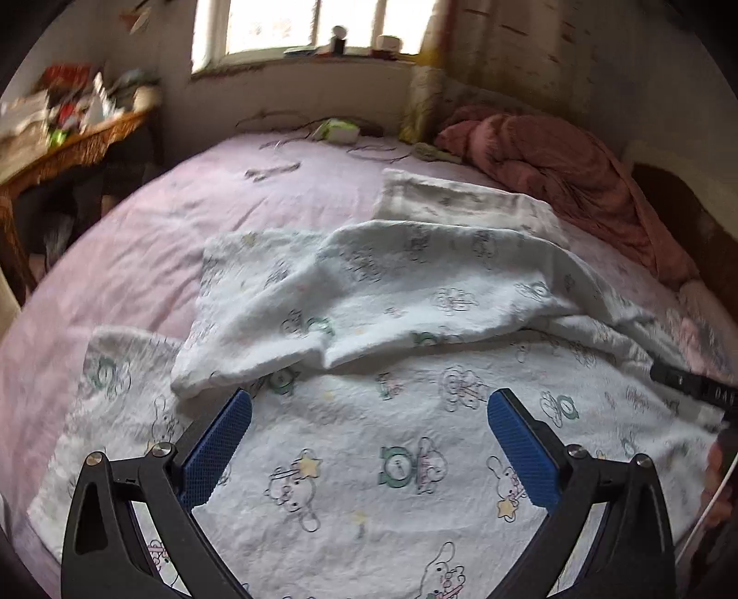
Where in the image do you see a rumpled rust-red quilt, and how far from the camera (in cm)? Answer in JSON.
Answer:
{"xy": [553, 166], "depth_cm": 66.9}

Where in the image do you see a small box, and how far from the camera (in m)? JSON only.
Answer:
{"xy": [336, 131], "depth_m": 0.783}

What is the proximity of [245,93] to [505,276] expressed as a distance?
1.183 metres

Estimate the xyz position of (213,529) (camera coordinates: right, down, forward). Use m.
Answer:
(-0.097, 0.139, 0.117)

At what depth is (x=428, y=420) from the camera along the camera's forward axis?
0.649ft

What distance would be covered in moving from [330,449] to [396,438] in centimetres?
4.8

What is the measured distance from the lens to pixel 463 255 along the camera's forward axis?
0.329 metres

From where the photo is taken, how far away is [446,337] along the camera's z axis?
0.243 metres

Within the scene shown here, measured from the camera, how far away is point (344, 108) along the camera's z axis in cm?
90.9

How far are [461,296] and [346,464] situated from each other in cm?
21.0

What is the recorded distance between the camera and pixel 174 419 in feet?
0.538

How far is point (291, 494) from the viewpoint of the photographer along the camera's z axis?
148mm

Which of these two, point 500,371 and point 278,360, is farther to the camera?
point 500,371

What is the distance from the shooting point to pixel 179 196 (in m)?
0.450

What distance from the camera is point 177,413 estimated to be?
0.168 meters

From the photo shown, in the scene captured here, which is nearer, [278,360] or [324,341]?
[278,360]

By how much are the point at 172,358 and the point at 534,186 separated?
89.4 centimetres

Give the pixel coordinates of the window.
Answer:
[300, 23]

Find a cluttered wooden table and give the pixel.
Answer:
(72, 142)

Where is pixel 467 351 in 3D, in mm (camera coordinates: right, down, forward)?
(93, 40, 249)

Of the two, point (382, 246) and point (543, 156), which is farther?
point (543, 156)
